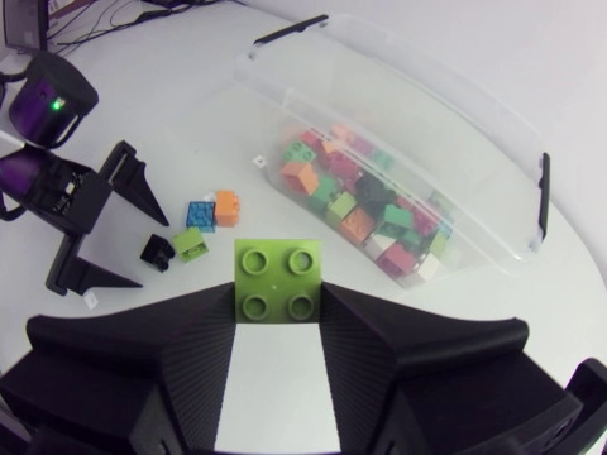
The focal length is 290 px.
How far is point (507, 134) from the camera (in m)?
0.231
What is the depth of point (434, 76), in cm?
25.7
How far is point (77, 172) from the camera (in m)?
0.183
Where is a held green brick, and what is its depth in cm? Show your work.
Location: (282, 278)
Endpoints: (234, 281), (321, 281)
Size in the image = 321 - 234 = 87 px
Physical size ≈ 3.0 cm
Distance from the camera = focal length · physical size / size in the image = 290 · 3.0 / 87 = 10.0 cm
